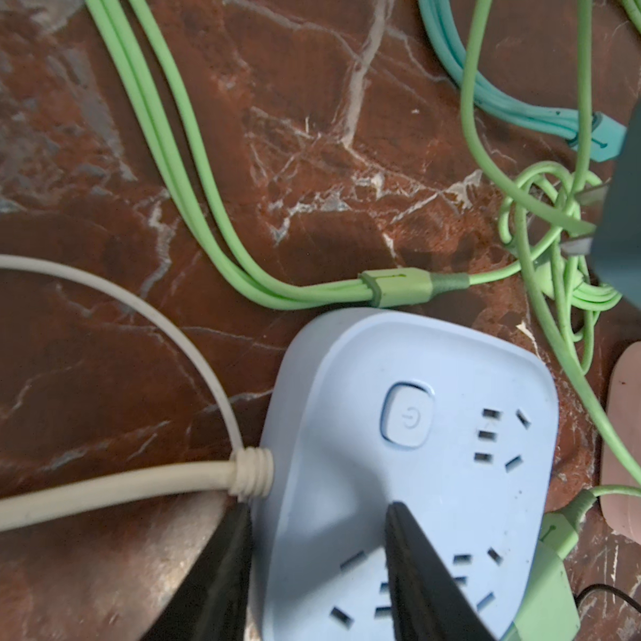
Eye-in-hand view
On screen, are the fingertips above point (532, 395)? no
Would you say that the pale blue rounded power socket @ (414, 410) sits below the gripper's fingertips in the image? no
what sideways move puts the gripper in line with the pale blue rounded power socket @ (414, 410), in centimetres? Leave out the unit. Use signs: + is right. 2.7
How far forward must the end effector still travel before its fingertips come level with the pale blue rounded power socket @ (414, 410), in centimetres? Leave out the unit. 1.5
